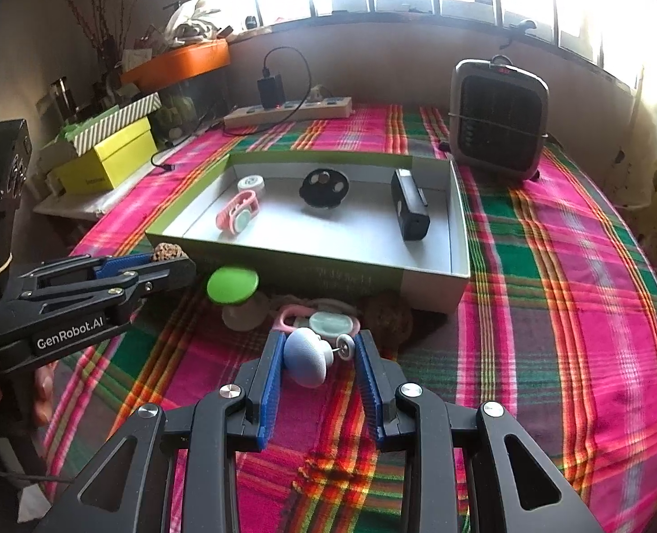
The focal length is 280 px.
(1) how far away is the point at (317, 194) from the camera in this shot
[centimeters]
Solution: 24.3 cm
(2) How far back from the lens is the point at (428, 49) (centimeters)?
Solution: 41.7 cm
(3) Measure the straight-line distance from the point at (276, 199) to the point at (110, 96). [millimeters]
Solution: 815 mm
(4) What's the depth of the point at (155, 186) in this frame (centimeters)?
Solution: 34.6 cm
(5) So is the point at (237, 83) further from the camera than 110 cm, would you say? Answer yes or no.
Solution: no
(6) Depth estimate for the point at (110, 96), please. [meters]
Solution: 0.530 m
